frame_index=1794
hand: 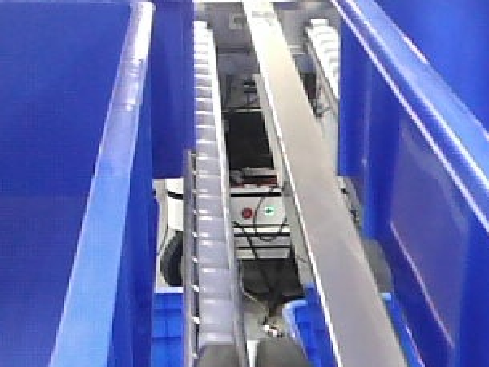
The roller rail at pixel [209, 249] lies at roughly 0.589 m from the camera.
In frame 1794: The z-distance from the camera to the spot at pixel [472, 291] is 0.356 m.
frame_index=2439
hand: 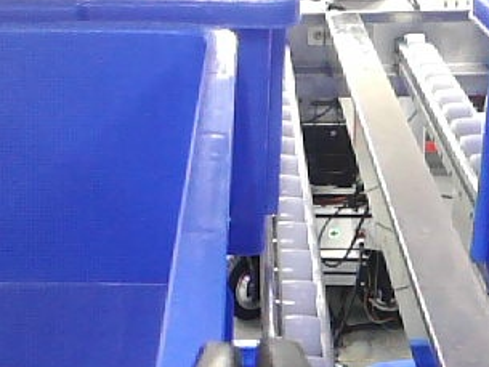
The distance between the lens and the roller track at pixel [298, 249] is 0.538 m.
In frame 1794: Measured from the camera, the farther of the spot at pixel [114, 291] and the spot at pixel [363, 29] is the spot at pixel [363, 29].
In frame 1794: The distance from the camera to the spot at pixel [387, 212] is 0.533 m.
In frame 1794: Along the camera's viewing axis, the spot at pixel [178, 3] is 0.597 m out.
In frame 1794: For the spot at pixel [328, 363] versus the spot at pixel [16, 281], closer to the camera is the spot at pixel [328, 363].
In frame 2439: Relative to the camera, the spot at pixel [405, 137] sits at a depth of 0.644 m.
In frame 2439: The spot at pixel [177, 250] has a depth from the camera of 0.234 m.
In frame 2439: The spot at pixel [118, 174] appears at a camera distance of 0.441 m.
